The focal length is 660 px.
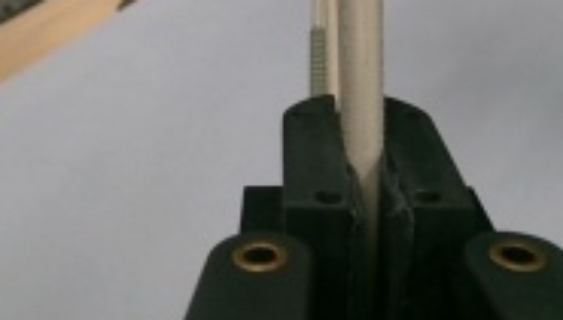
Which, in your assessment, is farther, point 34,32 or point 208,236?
point 34,32

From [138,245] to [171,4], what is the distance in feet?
0.863

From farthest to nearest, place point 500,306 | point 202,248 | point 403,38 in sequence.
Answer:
point 403,38 > point 202,248 > point 500,306

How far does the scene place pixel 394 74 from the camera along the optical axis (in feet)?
1.731

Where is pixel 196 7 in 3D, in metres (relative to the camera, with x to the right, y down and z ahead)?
(-0.077, -0.139, 0.591)

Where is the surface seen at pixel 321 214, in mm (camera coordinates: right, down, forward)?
(5, 6, 78)

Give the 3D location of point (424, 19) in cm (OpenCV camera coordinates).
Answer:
(12.7, -12.5, 57.9)

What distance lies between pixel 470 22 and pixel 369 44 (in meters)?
0.522

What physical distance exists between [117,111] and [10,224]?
0.116 m

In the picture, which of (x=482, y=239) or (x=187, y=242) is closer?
(x=482, y=239)

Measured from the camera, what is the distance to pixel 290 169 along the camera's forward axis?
8.6cm

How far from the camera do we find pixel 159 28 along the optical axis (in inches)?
22.40

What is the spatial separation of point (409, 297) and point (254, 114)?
1.378ft

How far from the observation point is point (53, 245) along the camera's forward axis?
1.368ft

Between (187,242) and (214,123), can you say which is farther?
(214,123)

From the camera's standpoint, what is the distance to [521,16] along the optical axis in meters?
0.580

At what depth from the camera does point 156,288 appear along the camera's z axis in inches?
15.57

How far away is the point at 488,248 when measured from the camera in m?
0.073

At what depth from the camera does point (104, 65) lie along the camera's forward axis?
0.535m

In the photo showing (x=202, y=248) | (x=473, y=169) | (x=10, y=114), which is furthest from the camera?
(x=10, y=114)

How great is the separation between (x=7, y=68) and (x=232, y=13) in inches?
7.84

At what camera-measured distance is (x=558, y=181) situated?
45.0 cm

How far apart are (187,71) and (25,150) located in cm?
13.8
